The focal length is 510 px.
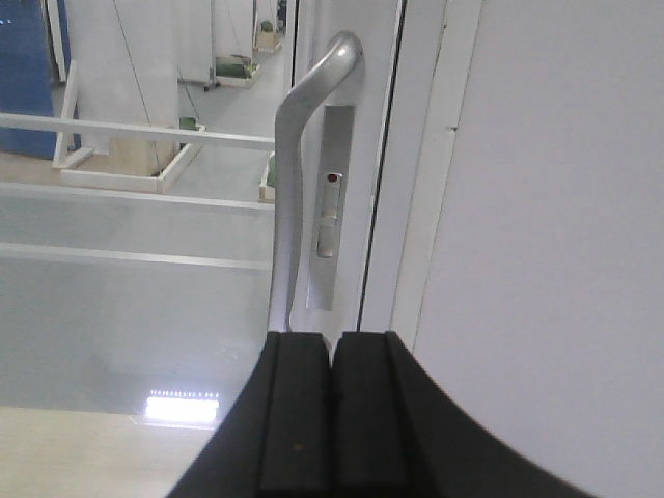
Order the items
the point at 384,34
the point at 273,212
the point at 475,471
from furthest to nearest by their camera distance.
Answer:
the point at 273,212
the point at 384,34
the point at 475,471

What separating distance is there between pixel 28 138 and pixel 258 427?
488 mm

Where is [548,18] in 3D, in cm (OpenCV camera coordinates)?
(17.9, -17.8, 43.4)

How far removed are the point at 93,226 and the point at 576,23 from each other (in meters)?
0.48

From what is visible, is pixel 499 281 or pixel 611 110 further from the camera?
pixel 499 281

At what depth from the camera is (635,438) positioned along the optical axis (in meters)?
0.63

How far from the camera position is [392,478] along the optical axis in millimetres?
73

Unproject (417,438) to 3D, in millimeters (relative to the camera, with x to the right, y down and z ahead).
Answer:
(12, 30, 76)

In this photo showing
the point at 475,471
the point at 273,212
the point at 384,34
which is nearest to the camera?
the point at 475,471

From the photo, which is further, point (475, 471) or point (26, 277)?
point (26, 277)

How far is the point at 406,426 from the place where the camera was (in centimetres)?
8.1

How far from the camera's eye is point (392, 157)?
19.05 inches

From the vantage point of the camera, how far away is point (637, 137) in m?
0.48

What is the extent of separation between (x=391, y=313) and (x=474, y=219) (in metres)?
0.14

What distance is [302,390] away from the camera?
91 mm

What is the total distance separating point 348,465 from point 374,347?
0.106 ft

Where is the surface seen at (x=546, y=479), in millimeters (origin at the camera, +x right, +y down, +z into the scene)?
(28, 33, 69)

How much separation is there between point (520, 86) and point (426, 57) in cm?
9.0

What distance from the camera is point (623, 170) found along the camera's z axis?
49.5 centimetres

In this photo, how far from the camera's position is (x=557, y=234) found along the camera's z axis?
524mm

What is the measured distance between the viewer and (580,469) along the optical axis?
2.120 ft

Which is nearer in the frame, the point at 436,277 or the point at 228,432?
the point at 228,432

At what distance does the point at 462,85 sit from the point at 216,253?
11.26 inches
